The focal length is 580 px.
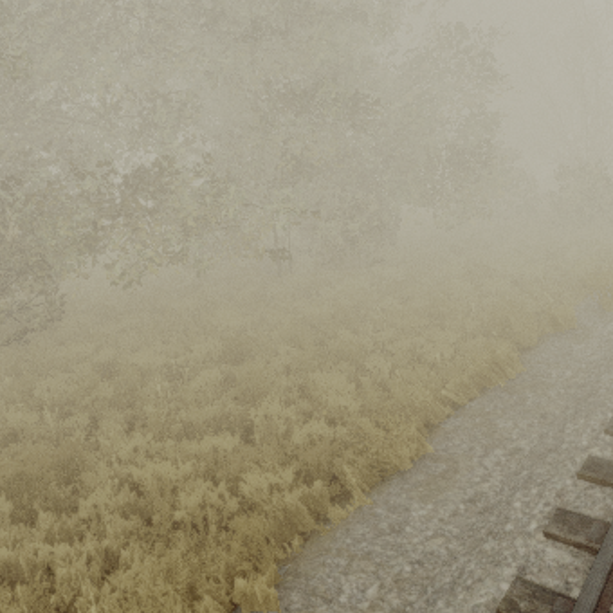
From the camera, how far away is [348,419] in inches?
304

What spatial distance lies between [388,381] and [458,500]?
349 cm

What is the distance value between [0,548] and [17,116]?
1131 centimetres

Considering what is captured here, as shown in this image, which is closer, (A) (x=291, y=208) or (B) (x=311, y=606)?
(B) (x=311, y=606)

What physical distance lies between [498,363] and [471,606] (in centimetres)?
458

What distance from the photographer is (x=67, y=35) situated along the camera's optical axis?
1219cm

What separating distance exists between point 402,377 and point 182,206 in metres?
7.71

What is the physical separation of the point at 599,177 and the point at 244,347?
15.3 meters

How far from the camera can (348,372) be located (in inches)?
367

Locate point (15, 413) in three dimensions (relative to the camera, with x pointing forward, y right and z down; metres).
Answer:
(7.88, -4.15, 1.52)

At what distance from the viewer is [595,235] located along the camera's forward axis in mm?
19238

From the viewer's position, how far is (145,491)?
637 centimetres

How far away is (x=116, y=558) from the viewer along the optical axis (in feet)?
18.4

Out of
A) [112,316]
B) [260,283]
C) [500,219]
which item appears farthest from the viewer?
[500,219]

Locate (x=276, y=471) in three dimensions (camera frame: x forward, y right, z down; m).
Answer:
(6.15, -0.34, 1.72)

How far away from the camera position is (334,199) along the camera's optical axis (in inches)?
658

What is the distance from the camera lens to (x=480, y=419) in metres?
7.12

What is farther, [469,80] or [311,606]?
[469,80]

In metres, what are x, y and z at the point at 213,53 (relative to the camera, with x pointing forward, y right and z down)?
(13.84, -2.34, -6.29)

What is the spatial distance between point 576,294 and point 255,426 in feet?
28.0

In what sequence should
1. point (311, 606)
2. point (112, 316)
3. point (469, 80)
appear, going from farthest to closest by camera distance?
1. point (469, 80)
2. point (112, 316)
3. point (311, 606)
